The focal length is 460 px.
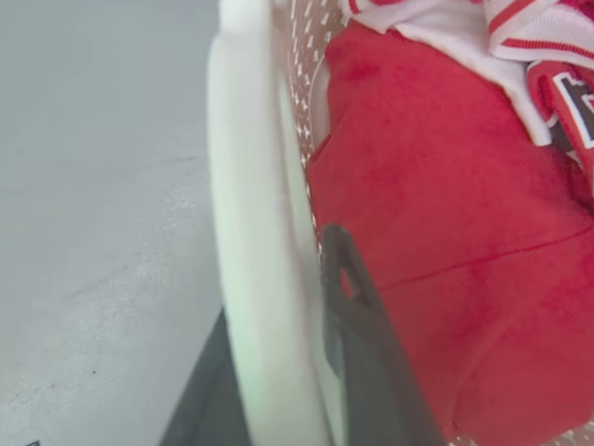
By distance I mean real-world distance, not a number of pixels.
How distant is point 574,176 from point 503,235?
0.152ft

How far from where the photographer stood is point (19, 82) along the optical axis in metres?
0.230

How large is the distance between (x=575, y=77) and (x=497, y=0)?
0.157 feet

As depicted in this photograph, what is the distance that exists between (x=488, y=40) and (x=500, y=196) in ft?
0.224

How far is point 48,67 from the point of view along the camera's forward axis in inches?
9.12

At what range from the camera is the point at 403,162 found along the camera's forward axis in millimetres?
199

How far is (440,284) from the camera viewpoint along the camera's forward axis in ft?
0.640

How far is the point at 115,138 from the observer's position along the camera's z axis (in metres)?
0.235

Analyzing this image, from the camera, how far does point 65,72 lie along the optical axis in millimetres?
232

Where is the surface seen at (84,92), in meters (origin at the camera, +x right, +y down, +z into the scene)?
(-0.106, -0.066, 0.234)

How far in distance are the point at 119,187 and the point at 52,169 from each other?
34 mm

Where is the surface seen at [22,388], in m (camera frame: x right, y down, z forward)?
(-0.135, 0.081, 0.232)

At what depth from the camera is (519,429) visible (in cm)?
19.1

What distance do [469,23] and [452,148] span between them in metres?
0.060

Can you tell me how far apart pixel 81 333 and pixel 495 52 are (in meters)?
0.236

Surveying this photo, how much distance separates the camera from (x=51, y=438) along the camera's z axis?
0.762 feet

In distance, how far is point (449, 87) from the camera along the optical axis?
20.6cm

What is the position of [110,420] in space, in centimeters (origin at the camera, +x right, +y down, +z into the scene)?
(-9.2, 9.8, 23.5)
